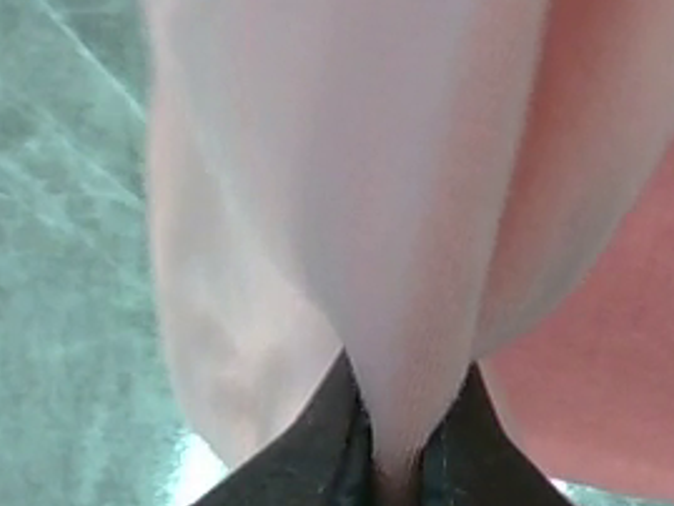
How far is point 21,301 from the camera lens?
0.36 m

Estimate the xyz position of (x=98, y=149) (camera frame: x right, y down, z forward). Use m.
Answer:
(-0.079, -0.035, 0.339)

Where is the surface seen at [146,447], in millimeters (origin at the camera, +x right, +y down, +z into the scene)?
(-69, 71, 369)

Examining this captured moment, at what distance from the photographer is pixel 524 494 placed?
88 millimetres

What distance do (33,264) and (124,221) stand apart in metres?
0.04

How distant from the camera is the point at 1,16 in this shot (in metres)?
0.33

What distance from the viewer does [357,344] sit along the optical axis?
5.02 inches

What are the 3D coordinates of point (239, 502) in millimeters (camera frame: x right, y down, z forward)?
(-9, 22, 90)

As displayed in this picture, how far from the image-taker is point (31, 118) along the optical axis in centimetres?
33.8

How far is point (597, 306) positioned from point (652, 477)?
5.5 cm

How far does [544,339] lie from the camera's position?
0.954 feet

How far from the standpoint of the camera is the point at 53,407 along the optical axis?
0.37m

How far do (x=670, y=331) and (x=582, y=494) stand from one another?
10.5 centimetres

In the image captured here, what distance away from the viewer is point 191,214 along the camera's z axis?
31.9 centimetres

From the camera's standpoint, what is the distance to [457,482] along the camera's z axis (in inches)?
3.64
